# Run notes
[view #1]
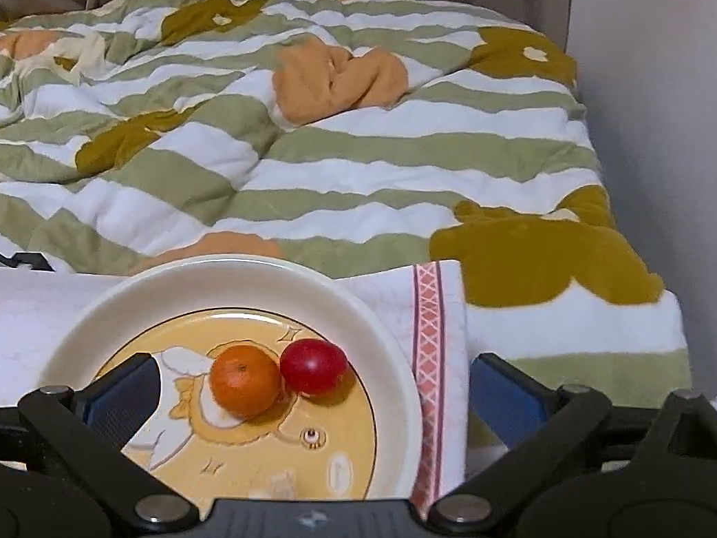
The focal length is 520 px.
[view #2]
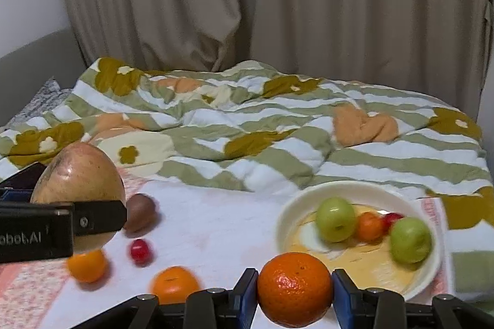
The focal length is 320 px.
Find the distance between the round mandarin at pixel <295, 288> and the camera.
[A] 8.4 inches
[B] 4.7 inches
B
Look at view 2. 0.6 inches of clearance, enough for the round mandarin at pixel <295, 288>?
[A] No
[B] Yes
A
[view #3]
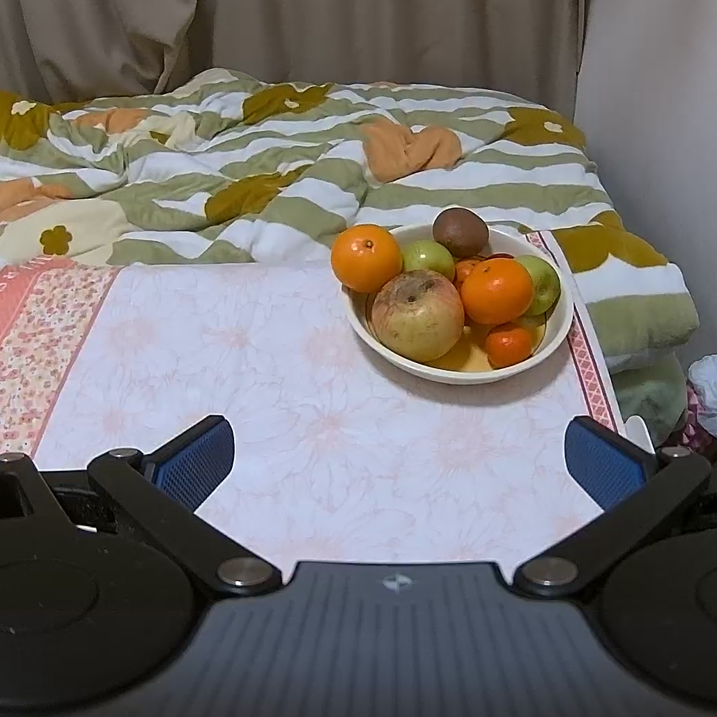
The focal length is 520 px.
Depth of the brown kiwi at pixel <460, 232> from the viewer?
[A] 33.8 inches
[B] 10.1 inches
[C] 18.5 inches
C
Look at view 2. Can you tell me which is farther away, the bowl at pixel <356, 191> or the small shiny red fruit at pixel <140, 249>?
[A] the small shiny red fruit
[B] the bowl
B
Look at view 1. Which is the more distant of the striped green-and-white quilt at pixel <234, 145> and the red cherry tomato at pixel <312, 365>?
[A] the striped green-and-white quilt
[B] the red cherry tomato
A
